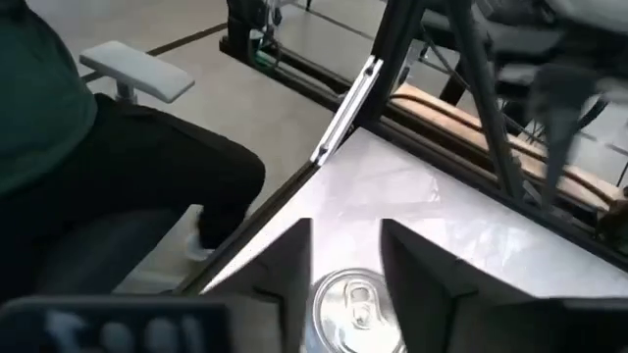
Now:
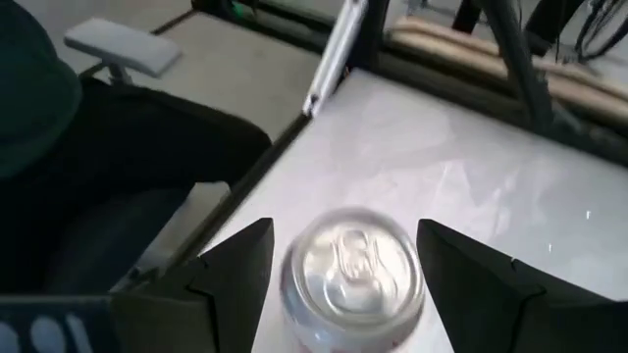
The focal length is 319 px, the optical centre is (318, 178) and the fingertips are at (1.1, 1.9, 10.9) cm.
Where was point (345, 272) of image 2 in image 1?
[352, 320]
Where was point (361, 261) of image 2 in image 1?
[365, 312]
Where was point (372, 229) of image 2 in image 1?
[373, 287]
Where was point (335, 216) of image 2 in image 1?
[344, 273]
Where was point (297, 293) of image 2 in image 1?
[316, 332]
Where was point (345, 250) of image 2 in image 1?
[352, 302]
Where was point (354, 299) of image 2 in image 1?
[359, 342]
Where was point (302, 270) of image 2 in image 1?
[319, 314]
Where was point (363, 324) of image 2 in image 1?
out of view
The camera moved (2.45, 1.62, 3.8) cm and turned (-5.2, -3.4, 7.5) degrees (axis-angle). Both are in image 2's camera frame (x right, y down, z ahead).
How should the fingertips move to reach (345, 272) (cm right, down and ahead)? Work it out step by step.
In image 1: (352, 320)
Lens distortion: small
Without the rotation = (352, 320) rotated by (5.2, 3.4, -7.5) degrees = (386, 281)
Shift in x = 386 − 345 = 41 px
Pixels from centre = 386 − 318 = 68 px
Depth = (focal length × move right − pixels from centre × move ahead) ÷ shift = (319 × 2.45 − 68 × 3.8) ÷ 41 = (781.55 − 258.4) ÷ 41 = 523.15 ÷ 41 = 12.8 cm
Right of the camera = (x − centre x) × depth ÷ focal length = (345 − 318) × 12.8 ÷ 319 = 1.1 cm
Down from the camera = (y − centre y) × depth ÷ focal length = (272 − 178) × 12.8 ÷ 319 = 3.8 cm
From the fingertips = (right, down, depth) − fingertips = (1.1, 3.8, 12.8) − (1.1, 1.9, 10.9) = (0.0, 1.9, 1.9) cm
Would closing now pinch that exact spot? no
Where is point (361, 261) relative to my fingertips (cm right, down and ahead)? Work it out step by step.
In image 1: (365, 312)
Lens distortion: small
Without the rotation = (365, 312) rotated by (5.2, 3.4, -7.5) degrees = (398, 272)
Shift in x = 398 − 361 = 37 px
Pixels from centre = 398 − 318 = 80 px
Depth = (focal length × move right − pixels from centre × move ahead) ÷ shift = (319 × 2.45 − 80 × 3.8) ÷ 37 = (781.55 − 304) ÷ 37 = 477.55 ÷ 37 = 12.9 cm
Right of the camera = (x − centre x) × depth ÷ focal length = (361 − 318) × 12.9 ÷ 319 = 1.7 cm
Down from the camera = (y − centre y) × depth ÷ focal length = (261 − 178) × 12.9 ÷ 319 = 3.4 cm
From the fingertips = (right, down, depth) − fingertips = (1.7, 3.4, 12.9) − (1.1, 1.9, 10.9) = (0.6, 1.5, 2.0) cm
Would closing now pinch that exact spot? no
